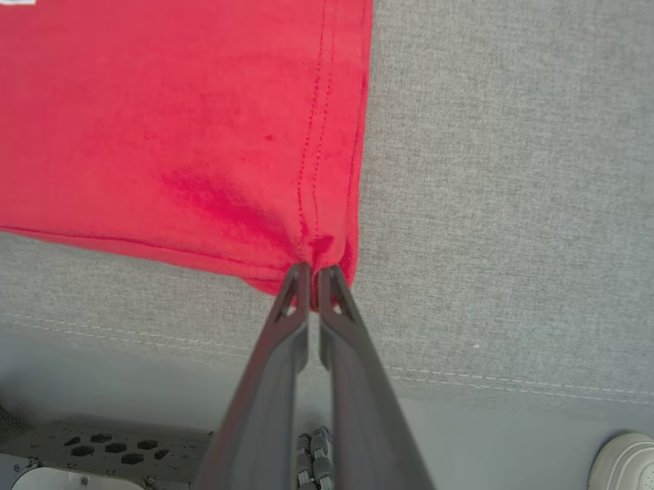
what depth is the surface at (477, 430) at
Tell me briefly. Estimated at 16.6 cm.
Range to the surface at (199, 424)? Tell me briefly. Estimated at 16.7 cm.
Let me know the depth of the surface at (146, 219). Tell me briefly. 14.6 cm, roughly.
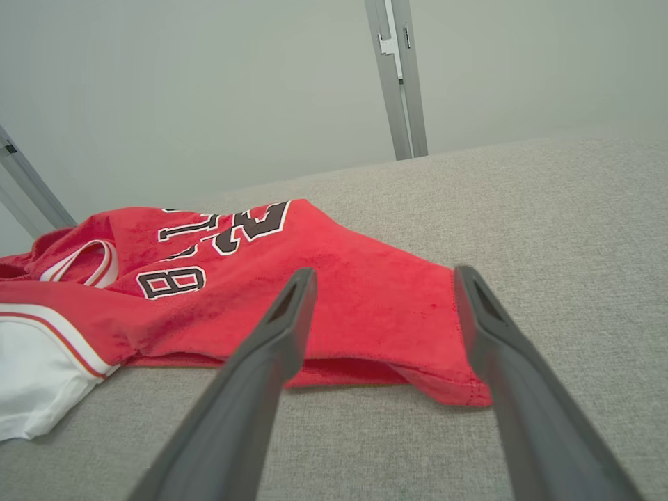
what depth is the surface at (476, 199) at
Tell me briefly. Estimated at 32.2 cm.
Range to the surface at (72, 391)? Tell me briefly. Estimated at 26.5 cm.
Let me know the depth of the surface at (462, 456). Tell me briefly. 16.5 cm, roughly.
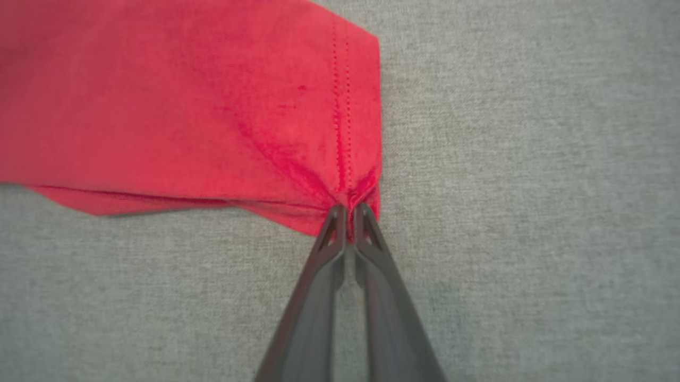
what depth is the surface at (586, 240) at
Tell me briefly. Estimated at 9.3 cm.
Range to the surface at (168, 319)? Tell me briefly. Estimated at 10.7 cm.
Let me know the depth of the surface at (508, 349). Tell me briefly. 9.1 cm, roughly.
